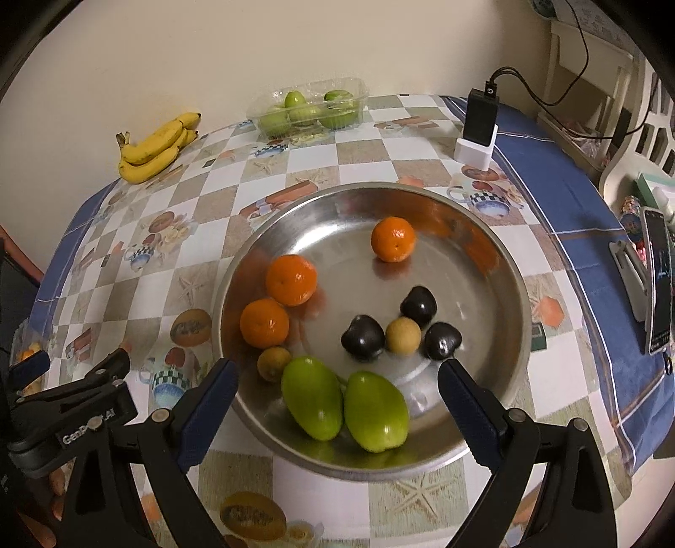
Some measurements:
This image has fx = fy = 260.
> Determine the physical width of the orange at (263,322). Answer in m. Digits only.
0.037
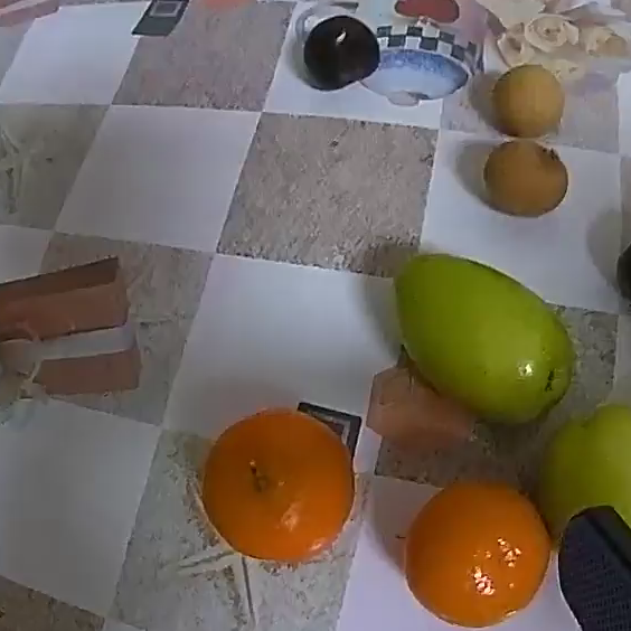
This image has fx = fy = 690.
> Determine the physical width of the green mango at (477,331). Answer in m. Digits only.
0.035
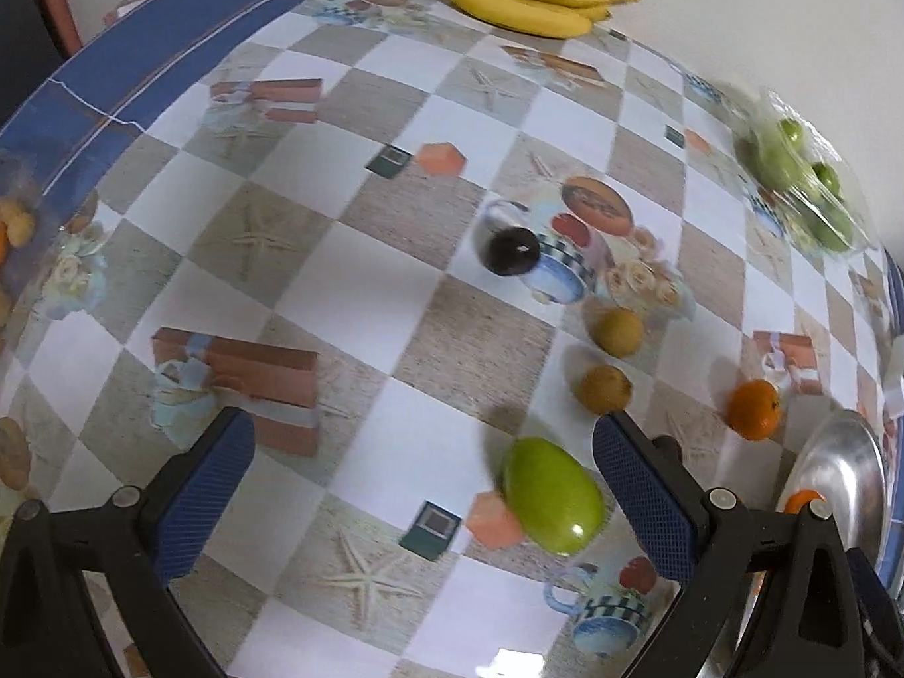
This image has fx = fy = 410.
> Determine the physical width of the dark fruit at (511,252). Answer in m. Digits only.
0.028
